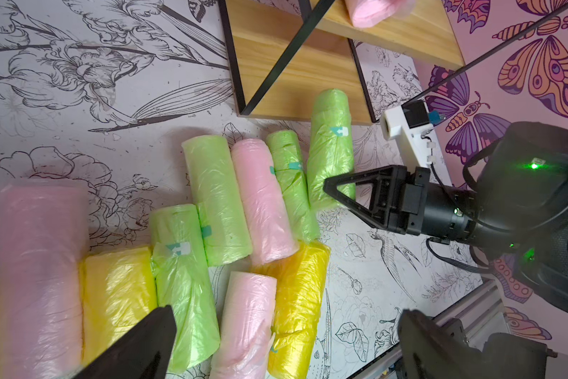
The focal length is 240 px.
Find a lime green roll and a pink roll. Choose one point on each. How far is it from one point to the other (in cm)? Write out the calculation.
Lime green roll: pixel (331, 155), depth ≈ 29.6 cm
Pink roll: pixel (274, 245), depth ≈ 27.5 cm
Gap across the image ≈ 12.0 cm
Depth gap = 29.6 - 27.5 = 2.1 cm
Straight-line distance = √(gap across the image² + depth gap²) = √(12.0² + 2.1²) = 12.2 cm
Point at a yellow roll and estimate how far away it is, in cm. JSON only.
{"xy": [298, 271], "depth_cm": 28.2}
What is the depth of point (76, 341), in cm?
17.9
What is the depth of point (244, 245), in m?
0.26
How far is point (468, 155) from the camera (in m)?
0.62
